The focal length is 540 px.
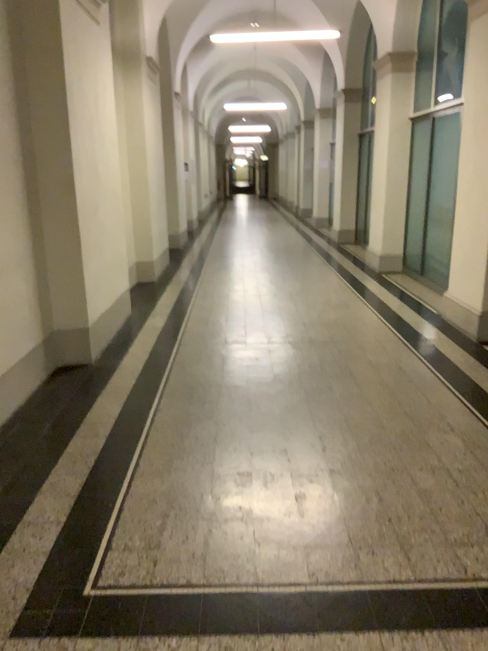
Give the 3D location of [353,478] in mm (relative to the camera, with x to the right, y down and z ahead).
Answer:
(556, 805, 2742)

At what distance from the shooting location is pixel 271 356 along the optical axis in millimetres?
4531

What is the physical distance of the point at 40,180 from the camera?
3.91m

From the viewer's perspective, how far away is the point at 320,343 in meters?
4.81

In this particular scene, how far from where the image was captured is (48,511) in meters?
2.49

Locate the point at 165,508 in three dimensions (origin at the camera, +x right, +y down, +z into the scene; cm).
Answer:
(-36, 88, 251)

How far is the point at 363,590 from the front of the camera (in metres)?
2.00

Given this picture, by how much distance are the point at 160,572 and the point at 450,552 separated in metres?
1.16

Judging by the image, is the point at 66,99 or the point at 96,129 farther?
the point at 96,129

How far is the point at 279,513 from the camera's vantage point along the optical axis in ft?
8.10

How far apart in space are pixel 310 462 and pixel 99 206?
3000mm

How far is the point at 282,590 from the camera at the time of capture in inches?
78.9

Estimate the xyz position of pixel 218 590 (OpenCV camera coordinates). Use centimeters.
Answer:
(-9, 100, 201)

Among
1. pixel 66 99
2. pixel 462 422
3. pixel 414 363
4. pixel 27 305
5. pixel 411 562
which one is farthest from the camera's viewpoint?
pixel 414 363

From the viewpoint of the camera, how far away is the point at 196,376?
13.6 feet

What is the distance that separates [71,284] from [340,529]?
2.87m

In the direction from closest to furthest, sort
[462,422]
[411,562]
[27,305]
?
[411,562], [462,422], [27,305]

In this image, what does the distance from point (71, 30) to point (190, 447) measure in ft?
10.5

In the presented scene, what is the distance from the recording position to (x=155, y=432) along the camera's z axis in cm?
326

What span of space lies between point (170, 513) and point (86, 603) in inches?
22.6

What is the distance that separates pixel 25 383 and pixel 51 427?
0.49 m

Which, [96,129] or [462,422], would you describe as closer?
[462,422]

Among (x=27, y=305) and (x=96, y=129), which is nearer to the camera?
(x=27, y=305)
